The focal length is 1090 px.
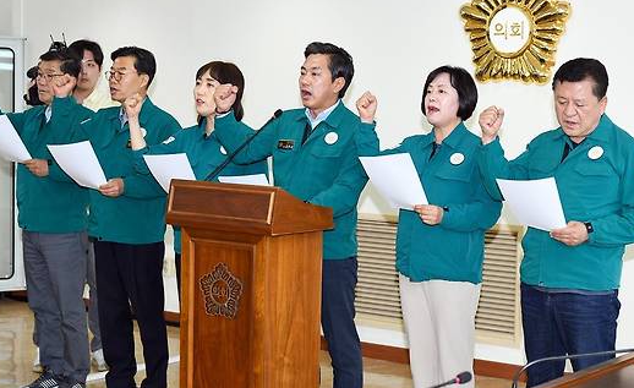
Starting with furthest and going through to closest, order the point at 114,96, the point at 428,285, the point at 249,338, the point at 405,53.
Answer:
the point at 405,53 → the point at 114,96 → the point at 428,285 → the point at 249,338

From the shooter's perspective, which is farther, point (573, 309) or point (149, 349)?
point (149, 349)

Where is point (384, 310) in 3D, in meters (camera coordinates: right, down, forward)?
(0.39, 0.67, 6.36)

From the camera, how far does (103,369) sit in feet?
19.8

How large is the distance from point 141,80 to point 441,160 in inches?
63.1

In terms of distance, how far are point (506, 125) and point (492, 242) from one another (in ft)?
2.10

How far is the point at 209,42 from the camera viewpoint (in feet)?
23.2

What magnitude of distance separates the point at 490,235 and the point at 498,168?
2246 mm

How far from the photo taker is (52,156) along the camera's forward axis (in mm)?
5061

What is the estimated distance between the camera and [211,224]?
337 cm

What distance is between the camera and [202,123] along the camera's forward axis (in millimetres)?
4612

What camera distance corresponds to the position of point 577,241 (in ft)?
11.4

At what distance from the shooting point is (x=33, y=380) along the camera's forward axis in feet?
18.8

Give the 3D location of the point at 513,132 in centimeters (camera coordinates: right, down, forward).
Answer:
(105, -33, 582)

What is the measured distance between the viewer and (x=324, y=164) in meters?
4.12

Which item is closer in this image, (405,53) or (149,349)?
(149,349)

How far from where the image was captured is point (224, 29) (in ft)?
22.9

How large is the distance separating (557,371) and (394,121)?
2846mm

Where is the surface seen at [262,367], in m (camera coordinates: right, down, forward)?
(-0.16, 0.52, 3.28)

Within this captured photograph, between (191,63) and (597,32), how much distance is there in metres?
2.79

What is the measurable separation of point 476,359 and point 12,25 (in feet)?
14.1

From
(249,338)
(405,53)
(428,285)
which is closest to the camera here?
(249,338)
